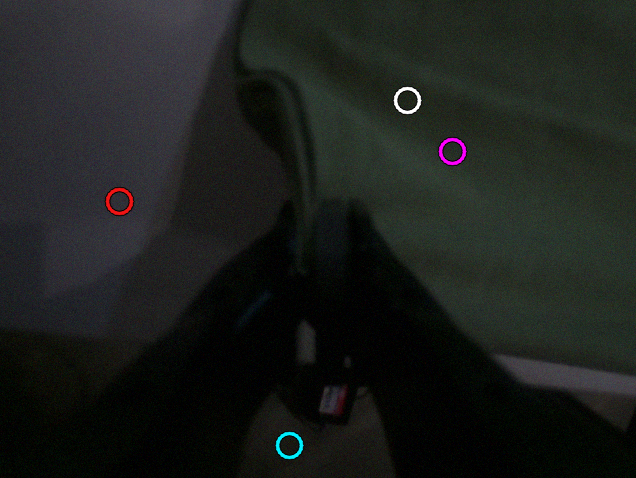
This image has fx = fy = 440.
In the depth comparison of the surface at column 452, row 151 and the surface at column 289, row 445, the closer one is the surface at column 452, row 151.
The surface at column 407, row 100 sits 14.6 centimeters from the camera.
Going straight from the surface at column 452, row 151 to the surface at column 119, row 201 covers 11.6 centimeters.
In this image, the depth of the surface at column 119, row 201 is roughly 14.6 centimeters.
